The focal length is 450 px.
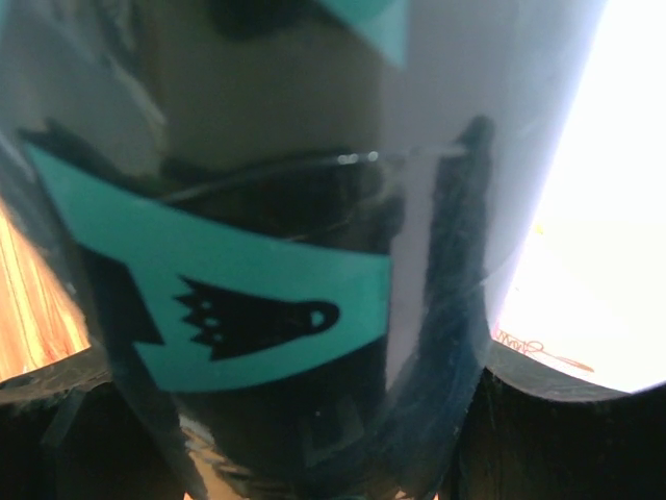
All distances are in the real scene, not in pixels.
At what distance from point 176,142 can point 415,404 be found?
0.050m

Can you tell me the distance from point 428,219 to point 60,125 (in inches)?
1.51

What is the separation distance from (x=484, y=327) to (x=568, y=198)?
0.674 metres

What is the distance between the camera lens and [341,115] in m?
0.042

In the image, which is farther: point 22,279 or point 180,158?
point 22,279

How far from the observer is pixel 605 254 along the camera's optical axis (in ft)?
2.084

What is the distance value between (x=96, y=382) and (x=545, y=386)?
2.92 inches

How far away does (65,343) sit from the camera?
24.2cm

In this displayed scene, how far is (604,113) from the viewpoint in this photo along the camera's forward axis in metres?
0.600

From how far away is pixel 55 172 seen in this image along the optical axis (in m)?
0.045

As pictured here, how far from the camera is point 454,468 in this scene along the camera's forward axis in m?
0.094

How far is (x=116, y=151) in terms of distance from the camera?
4.3 centimetres

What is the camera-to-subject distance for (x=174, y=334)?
55 mm

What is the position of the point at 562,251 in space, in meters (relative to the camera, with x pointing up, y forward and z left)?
(-0.002, 0.674, -0.348)

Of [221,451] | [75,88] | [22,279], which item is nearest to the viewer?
[75,88]

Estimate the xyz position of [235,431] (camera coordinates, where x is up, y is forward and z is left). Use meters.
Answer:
(-0.026, 0.064, 0.014)

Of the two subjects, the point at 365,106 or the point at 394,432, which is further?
the point at 394,432

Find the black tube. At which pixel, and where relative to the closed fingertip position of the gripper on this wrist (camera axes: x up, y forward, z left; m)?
(250, 208), offset (0.021, -0.104, 0.002)
